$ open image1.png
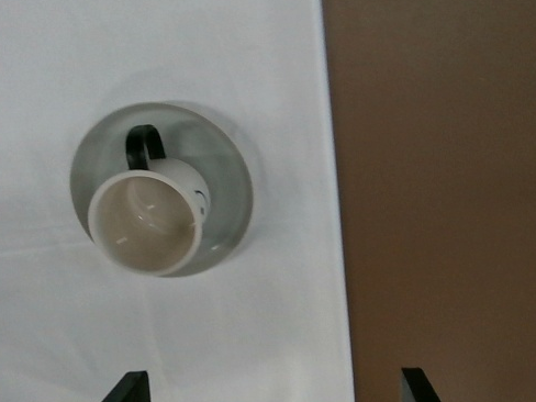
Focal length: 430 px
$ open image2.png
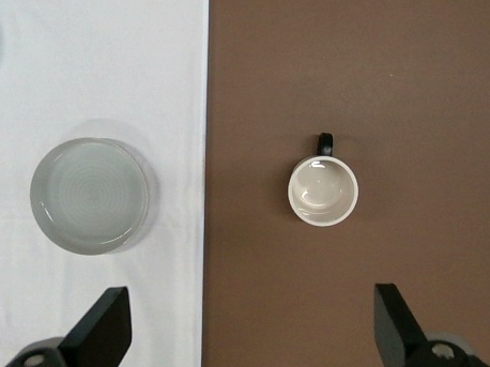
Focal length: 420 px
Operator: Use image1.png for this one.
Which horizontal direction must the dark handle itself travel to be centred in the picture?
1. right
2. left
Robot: 1. right
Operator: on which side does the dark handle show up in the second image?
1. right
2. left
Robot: 1. right
